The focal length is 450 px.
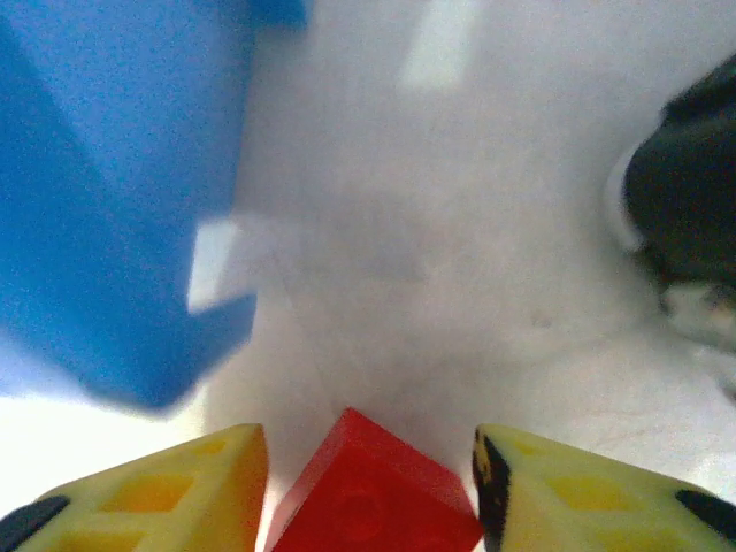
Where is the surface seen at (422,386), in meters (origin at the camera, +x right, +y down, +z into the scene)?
(0.013, 0.024, 0.098)

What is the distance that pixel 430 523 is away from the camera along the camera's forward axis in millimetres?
76

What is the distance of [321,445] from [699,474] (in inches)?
3.37

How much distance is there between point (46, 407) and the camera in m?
0.098

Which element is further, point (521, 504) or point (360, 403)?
point (360, 403)

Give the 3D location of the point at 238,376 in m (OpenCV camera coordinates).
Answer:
(-0.027, 0.021, 0.098)

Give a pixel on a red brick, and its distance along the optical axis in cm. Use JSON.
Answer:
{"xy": [374, 499], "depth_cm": 7.6}

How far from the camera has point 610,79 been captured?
0.093m

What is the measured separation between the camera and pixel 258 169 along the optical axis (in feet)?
0.307

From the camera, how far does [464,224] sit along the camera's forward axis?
9.5 centimetres

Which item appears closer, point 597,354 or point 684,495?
point 684,495

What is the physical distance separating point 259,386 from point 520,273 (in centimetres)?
6.1

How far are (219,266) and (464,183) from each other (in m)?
0.054

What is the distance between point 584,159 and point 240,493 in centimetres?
9.3

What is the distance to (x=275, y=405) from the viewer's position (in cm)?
9.8

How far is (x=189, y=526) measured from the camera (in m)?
0.057

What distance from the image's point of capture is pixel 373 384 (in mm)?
98

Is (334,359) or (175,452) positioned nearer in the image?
(175,452)
